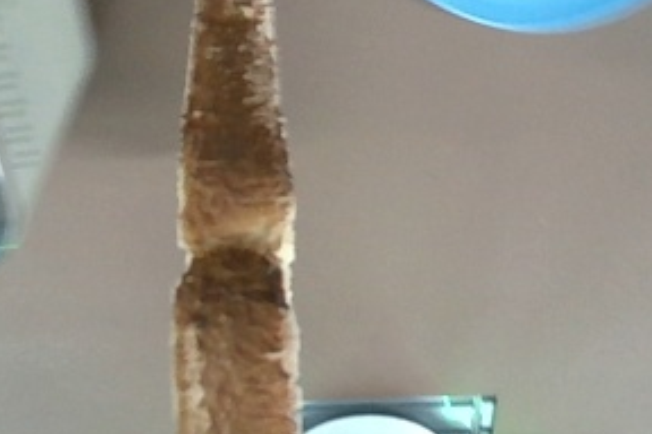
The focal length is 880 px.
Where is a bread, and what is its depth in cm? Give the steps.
Position in the image: (236, 337)
Opposite edges: (174, 319), (292, 313)
Apparent span = √((292 − 174)² + (319 − 313)²) = 118 px
Actual span ≈ 1.6 cm
Distance = focal length × actual span / apparent span = 880 × 1.6 / 118 = 11.9 cm
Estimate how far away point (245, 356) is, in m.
0.115
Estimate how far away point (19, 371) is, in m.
0.694
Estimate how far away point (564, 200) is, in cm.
59.0
